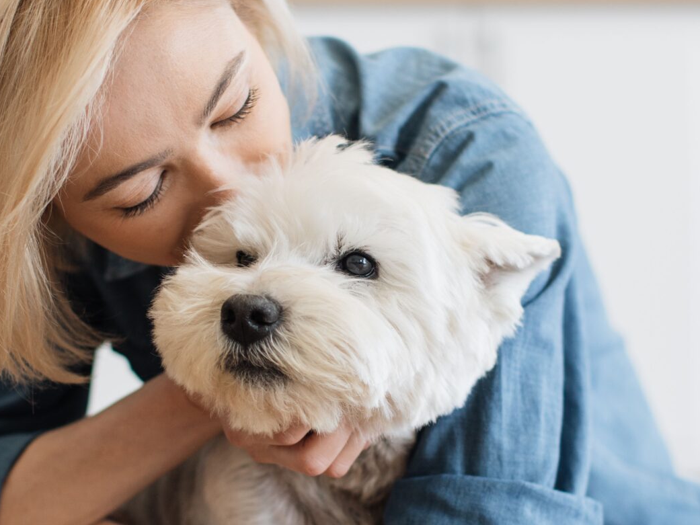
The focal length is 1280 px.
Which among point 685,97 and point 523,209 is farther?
point 685,97

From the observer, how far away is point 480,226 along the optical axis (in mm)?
1018

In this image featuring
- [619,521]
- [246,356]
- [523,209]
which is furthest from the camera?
[619,521]

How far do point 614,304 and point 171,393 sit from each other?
6.44ft

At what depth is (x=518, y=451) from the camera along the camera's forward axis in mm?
1034

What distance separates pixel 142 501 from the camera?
124 centimetres

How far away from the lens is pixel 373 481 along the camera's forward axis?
111 cm

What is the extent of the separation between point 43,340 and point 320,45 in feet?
1.52

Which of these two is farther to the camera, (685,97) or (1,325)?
(685,97)

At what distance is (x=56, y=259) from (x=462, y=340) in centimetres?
41

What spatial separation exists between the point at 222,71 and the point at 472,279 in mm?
262

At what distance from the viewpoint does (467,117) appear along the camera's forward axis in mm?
1188

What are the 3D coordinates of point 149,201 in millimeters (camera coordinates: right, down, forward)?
(-167, -50, 1064)

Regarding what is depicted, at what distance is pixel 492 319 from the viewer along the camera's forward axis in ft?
3.42

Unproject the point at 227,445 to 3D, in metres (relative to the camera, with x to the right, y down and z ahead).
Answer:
(-0.11, 0.16, 1.14)

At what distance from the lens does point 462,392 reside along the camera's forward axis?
3.39 feet

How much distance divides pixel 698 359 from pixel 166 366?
6.93 ft

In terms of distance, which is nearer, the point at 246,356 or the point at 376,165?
the point at 246,356

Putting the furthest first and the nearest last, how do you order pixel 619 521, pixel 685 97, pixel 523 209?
1. pixel 685 97
2. pixel 619 521
3. pixel 523 209

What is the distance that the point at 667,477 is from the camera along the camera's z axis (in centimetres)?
139

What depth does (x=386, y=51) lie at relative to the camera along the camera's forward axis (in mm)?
1349

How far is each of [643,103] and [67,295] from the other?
196cm

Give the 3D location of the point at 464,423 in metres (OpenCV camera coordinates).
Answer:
(0.09, 0.13, 1.05)
